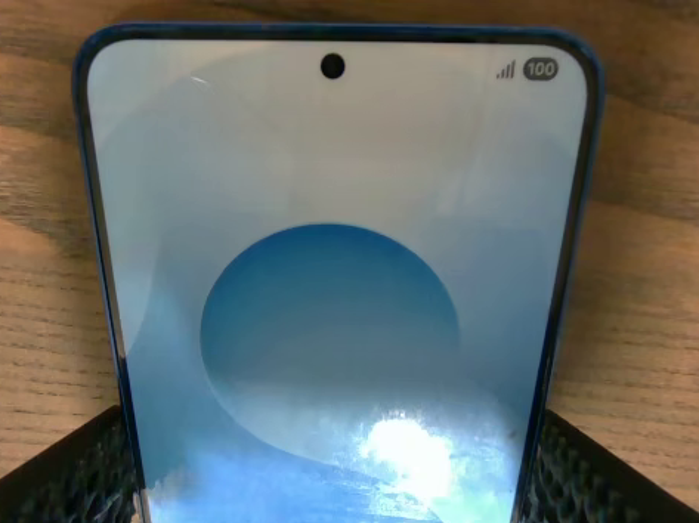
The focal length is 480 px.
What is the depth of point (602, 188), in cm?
8.0
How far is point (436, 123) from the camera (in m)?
0.072
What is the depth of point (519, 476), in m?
0.093
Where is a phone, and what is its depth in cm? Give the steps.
Pixel: (337, 167)
Edge pixels: (102, 277), (566, 277)
Size in pixels = 566 − 102 = 464 px
Real size ≈ 7.7 cm
Distance = focal length × real size / size in pixels = 480 × 7.7 / 464 = 8.0 cm
